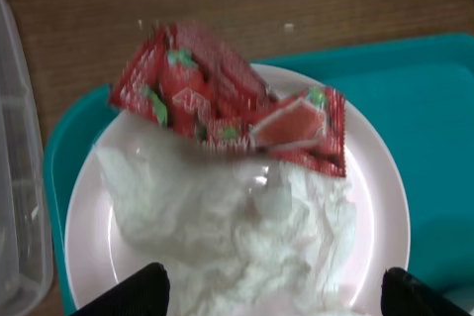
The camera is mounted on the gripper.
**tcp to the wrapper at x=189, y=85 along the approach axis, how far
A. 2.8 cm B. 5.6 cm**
B

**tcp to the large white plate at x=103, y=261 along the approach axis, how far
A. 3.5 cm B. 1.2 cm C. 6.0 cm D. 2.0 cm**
C

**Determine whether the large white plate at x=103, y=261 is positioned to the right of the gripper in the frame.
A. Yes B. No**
B

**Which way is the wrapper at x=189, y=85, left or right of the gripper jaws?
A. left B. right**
A

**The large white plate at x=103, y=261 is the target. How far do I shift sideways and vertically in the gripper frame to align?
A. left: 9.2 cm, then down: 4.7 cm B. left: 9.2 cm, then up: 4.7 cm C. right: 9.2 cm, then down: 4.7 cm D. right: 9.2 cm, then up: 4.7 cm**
A

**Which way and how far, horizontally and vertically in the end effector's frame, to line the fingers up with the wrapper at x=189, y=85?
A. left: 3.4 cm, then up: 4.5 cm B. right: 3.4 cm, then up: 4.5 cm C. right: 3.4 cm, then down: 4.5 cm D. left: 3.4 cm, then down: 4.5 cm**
A

